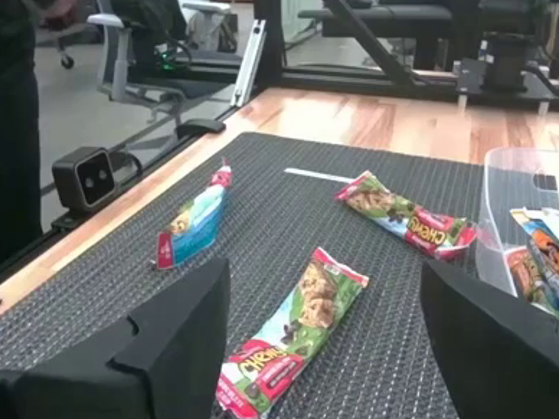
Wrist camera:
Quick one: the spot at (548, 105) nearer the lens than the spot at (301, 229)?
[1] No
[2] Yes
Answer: [1] No
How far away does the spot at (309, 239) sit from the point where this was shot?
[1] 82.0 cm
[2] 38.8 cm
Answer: [2] 38.8 cm
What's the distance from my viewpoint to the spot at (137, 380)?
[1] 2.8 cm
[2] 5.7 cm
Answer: [2] 5.7 cm
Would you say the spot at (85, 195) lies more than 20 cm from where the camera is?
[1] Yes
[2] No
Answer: [1] Yes
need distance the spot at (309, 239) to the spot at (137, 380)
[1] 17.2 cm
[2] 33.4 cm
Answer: [2] 33.4 cm
